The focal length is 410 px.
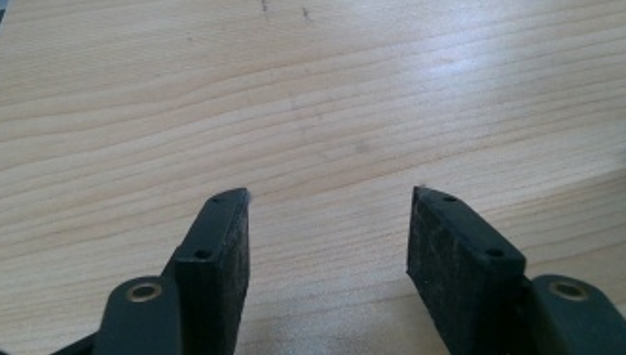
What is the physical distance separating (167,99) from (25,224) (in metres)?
0.078

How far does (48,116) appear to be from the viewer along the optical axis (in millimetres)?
181

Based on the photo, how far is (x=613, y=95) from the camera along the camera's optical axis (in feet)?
0.596

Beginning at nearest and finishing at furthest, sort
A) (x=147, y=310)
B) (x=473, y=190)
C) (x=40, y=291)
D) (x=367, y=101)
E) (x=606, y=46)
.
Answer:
(x=147, y=310) < (x=40, y=291) < (x=473, y=190) < (x=367, y=101) < (x=606, y=46)

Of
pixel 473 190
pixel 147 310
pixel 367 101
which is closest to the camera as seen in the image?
pixel 147 310

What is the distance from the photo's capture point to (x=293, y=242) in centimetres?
13.9

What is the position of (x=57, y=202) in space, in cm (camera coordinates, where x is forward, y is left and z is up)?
(15.0, 9.7, -0.9)

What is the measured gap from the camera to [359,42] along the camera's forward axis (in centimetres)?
21.0

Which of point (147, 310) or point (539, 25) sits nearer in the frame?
point (147, 310)

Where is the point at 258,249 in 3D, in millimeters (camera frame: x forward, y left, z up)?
(137, 18, -24)

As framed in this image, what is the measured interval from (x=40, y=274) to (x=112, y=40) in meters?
0.137

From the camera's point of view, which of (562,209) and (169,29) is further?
(169,29)

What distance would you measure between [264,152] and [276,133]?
0.037 feet

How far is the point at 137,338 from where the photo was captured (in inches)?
2.15

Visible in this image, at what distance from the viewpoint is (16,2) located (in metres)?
0.244

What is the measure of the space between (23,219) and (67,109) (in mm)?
61

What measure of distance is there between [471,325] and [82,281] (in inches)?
4.66

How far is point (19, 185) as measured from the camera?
15.6 centimetres

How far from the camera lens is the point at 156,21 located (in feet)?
0.745

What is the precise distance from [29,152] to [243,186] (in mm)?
96

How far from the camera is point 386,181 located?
15.4cm

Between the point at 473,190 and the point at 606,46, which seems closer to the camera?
the point at 473,190

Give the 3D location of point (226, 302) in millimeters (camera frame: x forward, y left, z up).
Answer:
(74, 16, -23)
